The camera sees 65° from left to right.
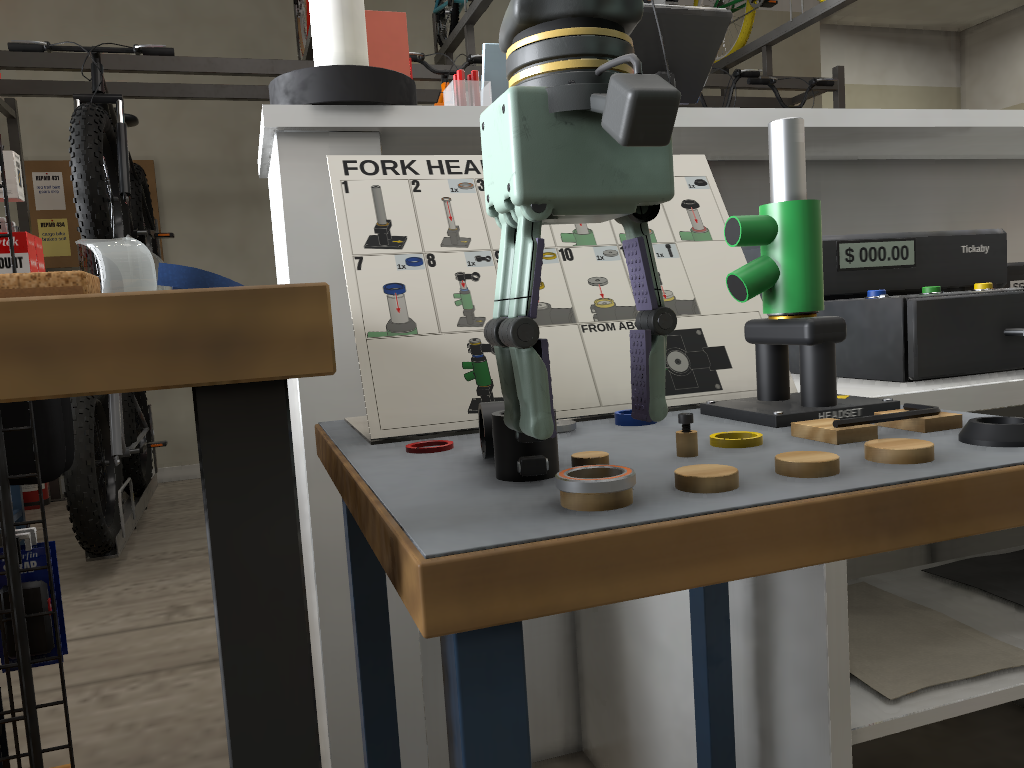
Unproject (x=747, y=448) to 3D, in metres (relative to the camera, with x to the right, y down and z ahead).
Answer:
(0.159, 0.044, 0.549)

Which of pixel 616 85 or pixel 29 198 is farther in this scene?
pixel 29 198

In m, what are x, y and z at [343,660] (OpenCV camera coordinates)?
(-0.255, 0.418, 1.226)

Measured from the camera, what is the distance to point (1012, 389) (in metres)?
0.91

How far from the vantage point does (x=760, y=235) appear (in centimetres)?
65.7

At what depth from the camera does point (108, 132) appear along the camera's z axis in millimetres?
3049

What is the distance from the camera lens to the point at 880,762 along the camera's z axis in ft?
4.97

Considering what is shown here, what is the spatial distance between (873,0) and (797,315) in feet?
27.34

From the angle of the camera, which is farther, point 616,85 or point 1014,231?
point 1014,231

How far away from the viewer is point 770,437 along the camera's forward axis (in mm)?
585

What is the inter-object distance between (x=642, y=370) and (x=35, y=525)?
14.146 feet

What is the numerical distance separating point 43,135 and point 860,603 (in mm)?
4891

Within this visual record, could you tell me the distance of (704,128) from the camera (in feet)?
4.34

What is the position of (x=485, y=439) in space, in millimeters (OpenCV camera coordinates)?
(-18, 38, 553)

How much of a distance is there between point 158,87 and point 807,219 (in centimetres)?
414.5

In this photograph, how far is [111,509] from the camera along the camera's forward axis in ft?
10.38

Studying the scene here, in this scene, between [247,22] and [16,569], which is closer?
[16,569]

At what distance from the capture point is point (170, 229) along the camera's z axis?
4.79 meters

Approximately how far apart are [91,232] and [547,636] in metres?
2.16

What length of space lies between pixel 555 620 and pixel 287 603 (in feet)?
4.21

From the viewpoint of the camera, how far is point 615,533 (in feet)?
1.23

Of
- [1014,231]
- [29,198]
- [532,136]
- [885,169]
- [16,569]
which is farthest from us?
[29,198]

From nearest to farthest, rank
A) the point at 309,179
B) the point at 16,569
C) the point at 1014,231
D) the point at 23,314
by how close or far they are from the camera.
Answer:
the point at 23,314, the point at 309,179, the point at 16,569, the point at 1014,231
